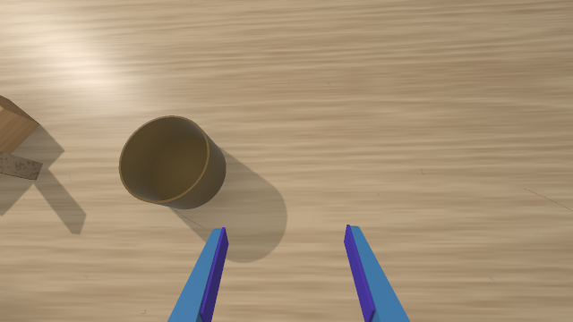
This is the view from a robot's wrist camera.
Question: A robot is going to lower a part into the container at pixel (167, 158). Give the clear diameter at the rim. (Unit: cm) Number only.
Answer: 8

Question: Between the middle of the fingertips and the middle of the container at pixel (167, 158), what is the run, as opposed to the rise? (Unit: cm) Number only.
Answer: 13

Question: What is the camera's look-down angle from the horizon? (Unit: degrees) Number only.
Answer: 72

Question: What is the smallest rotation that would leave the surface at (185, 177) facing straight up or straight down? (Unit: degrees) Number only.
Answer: 0

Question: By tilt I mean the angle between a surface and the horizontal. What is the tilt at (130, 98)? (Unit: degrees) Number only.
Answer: 0

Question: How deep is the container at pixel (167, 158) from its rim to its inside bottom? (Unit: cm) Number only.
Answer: 5

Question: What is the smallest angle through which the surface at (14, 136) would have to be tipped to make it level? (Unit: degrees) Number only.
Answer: 90

